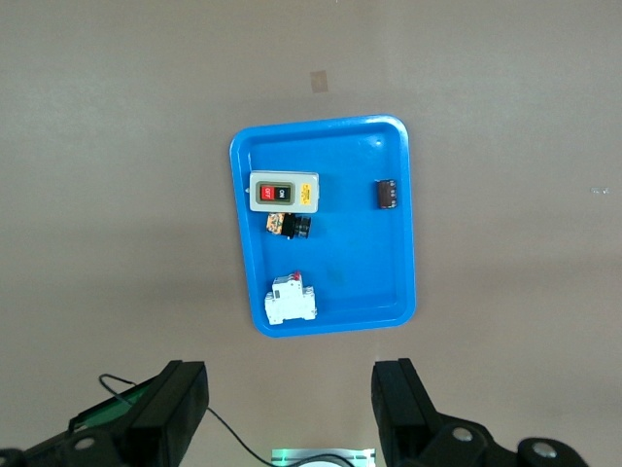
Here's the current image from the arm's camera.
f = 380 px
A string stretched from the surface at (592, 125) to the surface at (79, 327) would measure 0.89 metres.
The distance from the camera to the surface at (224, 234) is 0.60 metres.
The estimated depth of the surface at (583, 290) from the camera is 0.63 metres.
